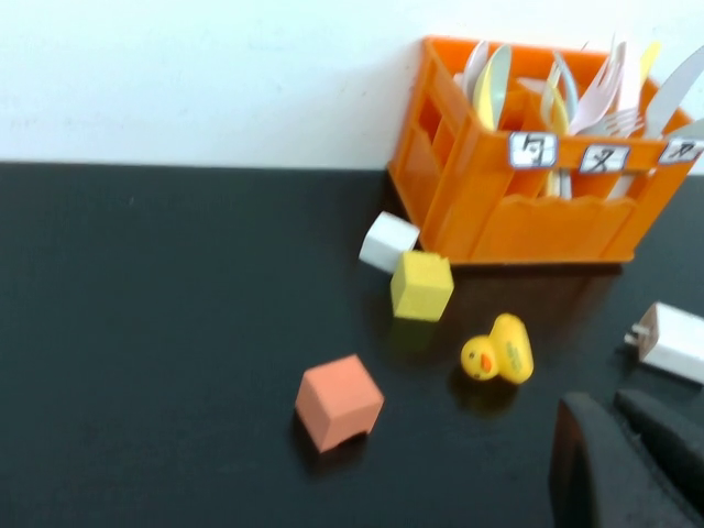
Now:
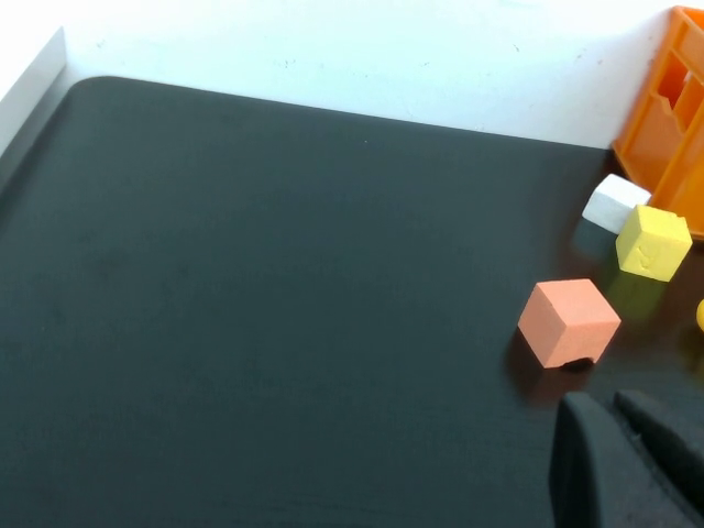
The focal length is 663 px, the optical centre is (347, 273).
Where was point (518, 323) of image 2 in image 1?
[295, 404]
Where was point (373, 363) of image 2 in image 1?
[142, 494]
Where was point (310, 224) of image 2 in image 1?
[68, 325]
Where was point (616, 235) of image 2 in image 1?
[390, 276]
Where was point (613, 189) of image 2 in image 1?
[383, 232]
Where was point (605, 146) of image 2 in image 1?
[381, 167]
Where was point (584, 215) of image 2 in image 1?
[361, 257]
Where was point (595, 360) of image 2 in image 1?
[369, 430]
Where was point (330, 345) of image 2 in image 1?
[93, 484]
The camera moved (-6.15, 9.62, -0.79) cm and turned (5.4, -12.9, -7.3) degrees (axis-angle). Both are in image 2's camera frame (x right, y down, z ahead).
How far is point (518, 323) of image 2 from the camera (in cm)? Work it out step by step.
Same point in image 1: (295, 404)
Lens distortion: small
With the camera's turn undone = (295, 404) rotated by (-5.4, 12.9, 7.3) degrees = (424, 473)
Shift in y = 473 - 323 = 150 px
Pixels from centre = 473 - 273 = 200 px
Depth = (focal length * move down - pixels from centre * move ahead) / shift = (663 * 9.62 - 200 * (-0.79)) / 150 = (6378.06 - (-158)) / 150 = 6536.06 / 150 = 43.6 cm
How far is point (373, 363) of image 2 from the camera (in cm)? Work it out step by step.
Same point in image 1: (142, 494)
Lens distortion: small
With the camera's turn undone = (142, 494) rotated by (-5.4, 12.9, 7.3) degrees = (263, 535)
Shift in y = 535 - 363 = 172 px
Pixels from centre = 535 - 273 = 262 px
Depth = (focal length * move down - pixels from centre * move ahead) / shift = (663 * 9.62 - 262 * (-0.79)) / 172 = (6378.06 - (-206.98)) / 172 = 6585.04 / 172 = 38.3 cm
